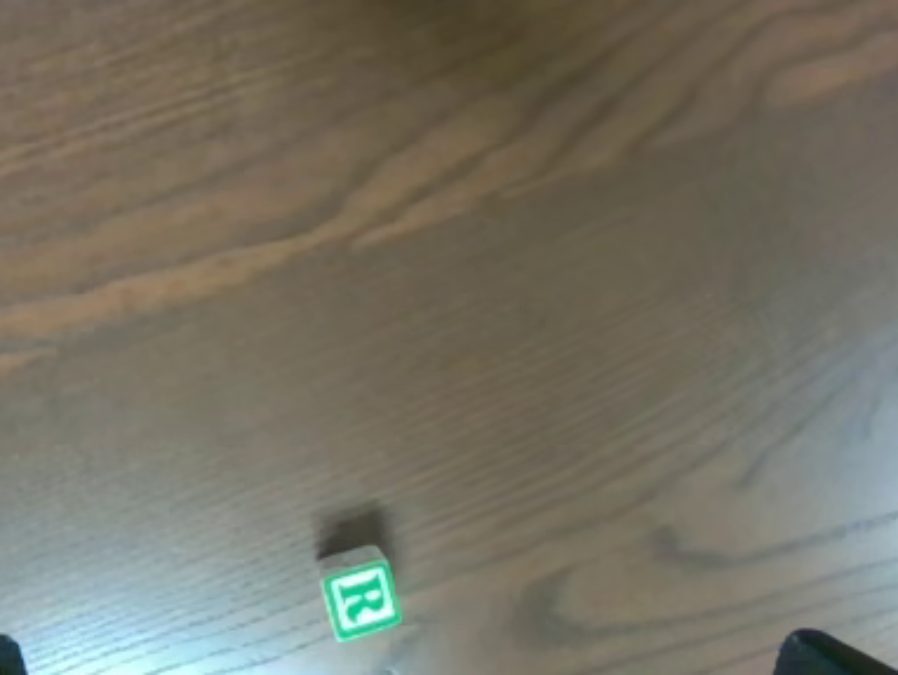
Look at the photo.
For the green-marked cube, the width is 1 in.
